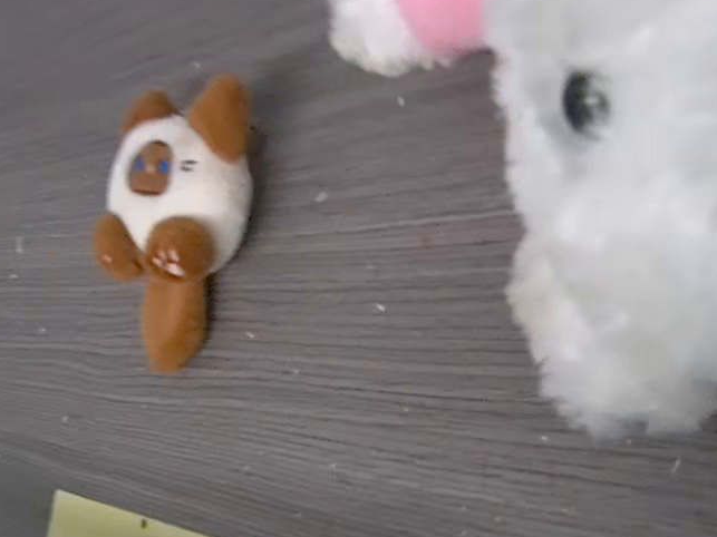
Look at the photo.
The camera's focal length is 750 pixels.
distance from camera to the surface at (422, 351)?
That's 23.9 cm.
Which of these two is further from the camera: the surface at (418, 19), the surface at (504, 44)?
I'd go with the surface at (418, 19).
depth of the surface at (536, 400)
21.2 cm or so.
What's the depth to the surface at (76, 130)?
Close to 42.5 cm.
